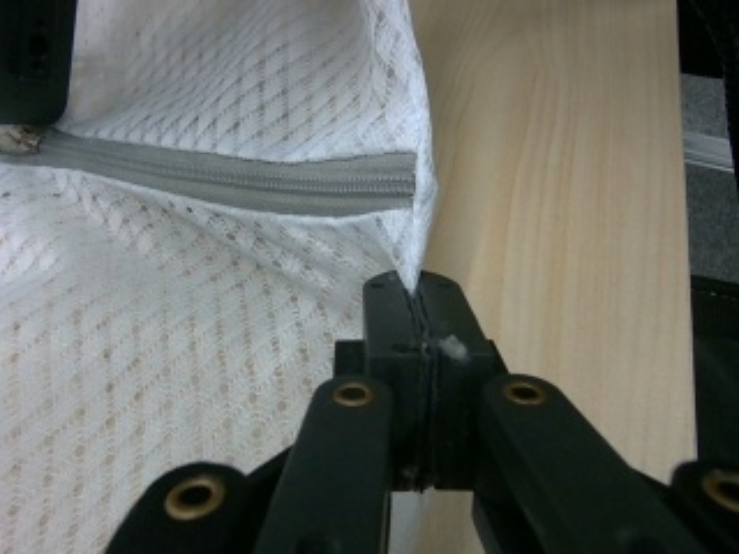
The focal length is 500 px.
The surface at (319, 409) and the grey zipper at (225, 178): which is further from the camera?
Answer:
The grey zipper at (225, 178) is farther.
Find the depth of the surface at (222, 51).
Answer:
17.4 centimeters or so.
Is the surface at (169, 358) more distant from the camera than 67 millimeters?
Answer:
Yep.
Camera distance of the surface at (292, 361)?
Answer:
Estimated at 12.7 centimeters.
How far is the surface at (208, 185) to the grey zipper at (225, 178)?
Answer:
About 0.5 centimeters apart.
